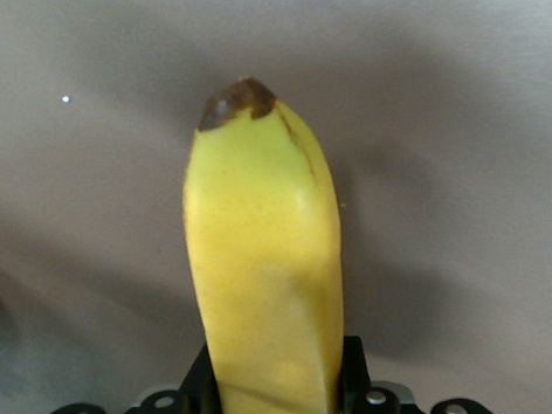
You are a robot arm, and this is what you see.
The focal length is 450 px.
I want to know how far the banana at (266, 304) is from the camera.
Answer: About 10.8cm from the camera.
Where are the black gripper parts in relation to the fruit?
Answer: The black gripper parts are on both sides of the fruit, near the bottom of the photo.
Depth reading at the point at (75, 240)?
Answer: Roughly 16.9cm.
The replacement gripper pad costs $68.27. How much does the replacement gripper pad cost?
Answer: The replacement gripper pad costs $68.27.
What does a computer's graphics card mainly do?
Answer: A graphics card mainly produces the images shown on the computer's screen.
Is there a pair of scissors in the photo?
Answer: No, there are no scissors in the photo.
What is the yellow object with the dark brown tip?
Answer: A banana.
Estimate how far from the lens the point at (513, 135) is.
Answer: Maybe 12.1cm.
